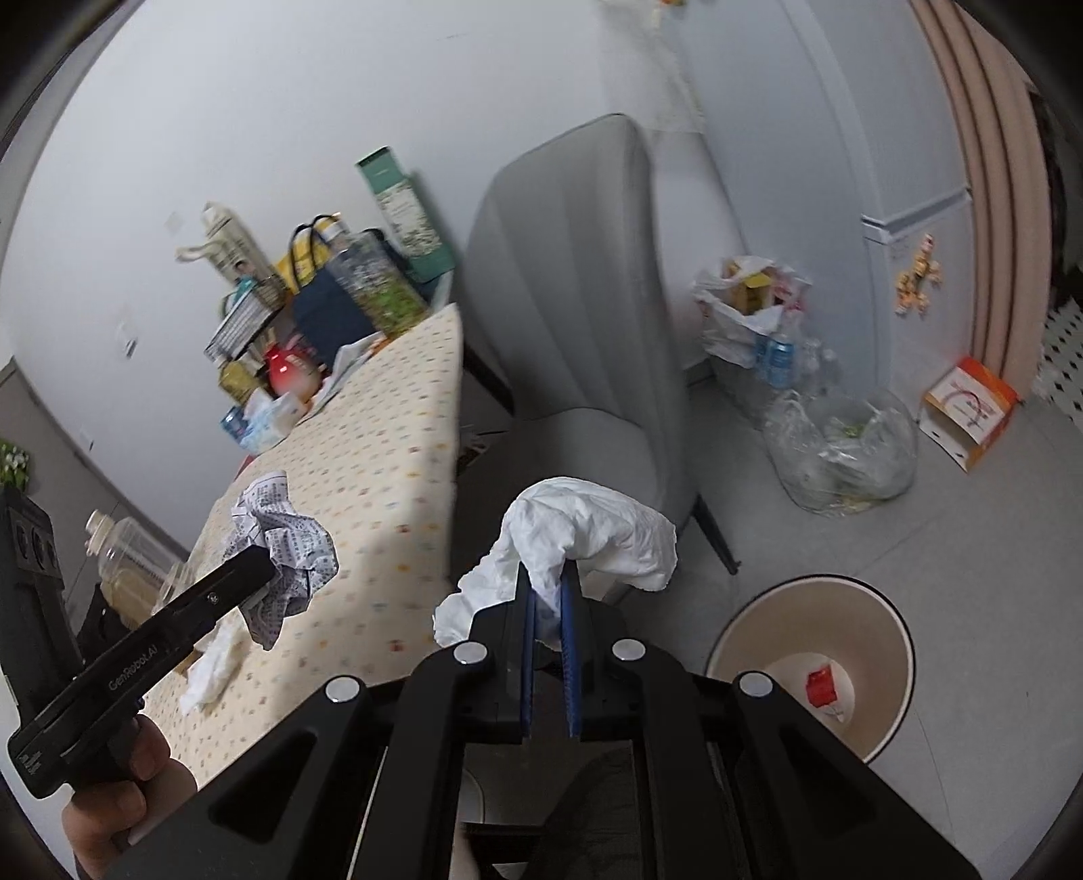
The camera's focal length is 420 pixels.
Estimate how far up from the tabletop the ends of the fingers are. The drop is 4.5 cm.
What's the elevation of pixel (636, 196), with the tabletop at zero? It's 6.2 cm up.
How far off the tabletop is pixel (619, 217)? Its height is 5.0 cm.
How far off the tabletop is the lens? It's 14.7 cm up.
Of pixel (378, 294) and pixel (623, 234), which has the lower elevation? Pixel (623, 234) is lower.
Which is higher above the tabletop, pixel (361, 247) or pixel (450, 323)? Pixel (361, 247) is higher.
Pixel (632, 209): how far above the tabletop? It's 5.3 cm up.
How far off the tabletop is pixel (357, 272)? Its height is 13.5 cm.
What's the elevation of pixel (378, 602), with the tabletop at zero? Its height is 0.0 cm.
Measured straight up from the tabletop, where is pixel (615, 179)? It's 8.3 cm up.
